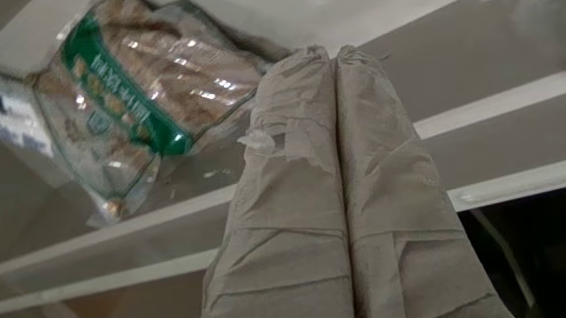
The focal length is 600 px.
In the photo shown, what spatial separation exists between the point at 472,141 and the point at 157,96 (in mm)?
344

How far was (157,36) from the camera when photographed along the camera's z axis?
0.579 m

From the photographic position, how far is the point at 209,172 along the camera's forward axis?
1.902ft

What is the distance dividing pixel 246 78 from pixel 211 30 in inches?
2.31

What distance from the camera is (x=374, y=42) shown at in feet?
1.792

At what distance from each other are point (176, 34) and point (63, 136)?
177 mm

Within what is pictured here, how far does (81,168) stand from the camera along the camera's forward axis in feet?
2.098

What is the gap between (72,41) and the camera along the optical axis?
2.054 feet

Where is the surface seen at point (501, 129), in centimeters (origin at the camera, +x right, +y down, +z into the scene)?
(12.8, -1.8, 35.5)

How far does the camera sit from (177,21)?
58.0cm

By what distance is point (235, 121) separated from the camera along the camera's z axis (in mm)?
607

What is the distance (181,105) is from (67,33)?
0.176 metres

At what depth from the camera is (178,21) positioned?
1.902 feet

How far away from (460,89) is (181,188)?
302mm

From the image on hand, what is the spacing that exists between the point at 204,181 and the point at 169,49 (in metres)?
0.132

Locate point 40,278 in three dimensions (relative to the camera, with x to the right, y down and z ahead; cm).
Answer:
(-27.6, 13.5, 70.0)

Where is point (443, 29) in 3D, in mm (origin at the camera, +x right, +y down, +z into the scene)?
(128, -104, 476)

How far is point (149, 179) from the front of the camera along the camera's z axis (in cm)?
66.2
